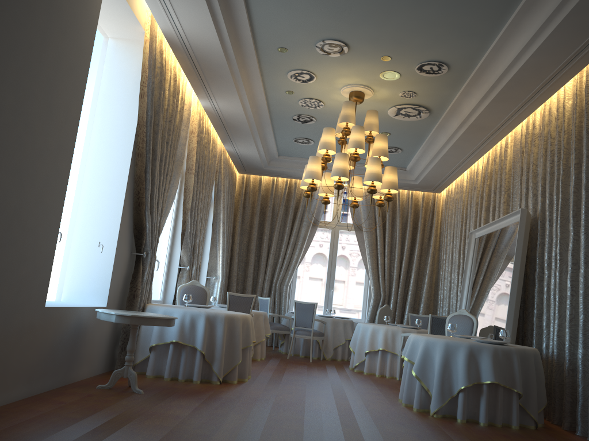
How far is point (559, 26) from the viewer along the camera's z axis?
5124 millimetres

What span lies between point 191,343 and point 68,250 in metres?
1.79

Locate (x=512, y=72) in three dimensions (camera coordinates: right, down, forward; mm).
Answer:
(2653, -1812, 6215)

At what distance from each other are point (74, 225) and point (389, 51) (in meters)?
4.42

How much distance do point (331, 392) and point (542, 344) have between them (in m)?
2.72

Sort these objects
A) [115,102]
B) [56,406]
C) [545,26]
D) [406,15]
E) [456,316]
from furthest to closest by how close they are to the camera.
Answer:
[456,316], [115,102], [406,15], [545,26], [56,406]

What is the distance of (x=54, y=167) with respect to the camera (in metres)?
4.41

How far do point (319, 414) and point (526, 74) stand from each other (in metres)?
4.62

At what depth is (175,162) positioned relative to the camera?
767cm

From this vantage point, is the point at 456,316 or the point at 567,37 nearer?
the point at 567,37

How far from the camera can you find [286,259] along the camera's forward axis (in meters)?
12.1

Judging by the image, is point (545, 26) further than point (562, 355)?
No

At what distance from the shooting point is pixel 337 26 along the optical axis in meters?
6.03

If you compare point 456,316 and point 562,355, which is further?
point 456,316

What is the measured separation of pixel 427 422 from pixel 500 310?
2599 millimetres

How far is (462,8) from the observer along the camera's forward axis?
5426 millimetres

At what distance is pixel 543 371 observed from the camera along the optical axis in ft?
18.8

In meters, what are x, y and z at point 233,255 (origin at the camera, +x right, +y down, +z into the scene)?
(-1.47, 0.83, 12.22)

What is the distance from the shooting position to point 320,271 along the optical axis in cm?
1902

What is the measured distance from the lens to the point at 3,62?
3.58m

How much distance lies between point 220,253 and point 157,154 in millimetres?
4747

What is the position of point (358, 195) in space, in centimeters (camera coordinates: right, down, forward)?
(99, -39, 796)

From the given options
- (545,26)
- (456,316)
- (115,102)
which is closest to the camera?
(545,26)
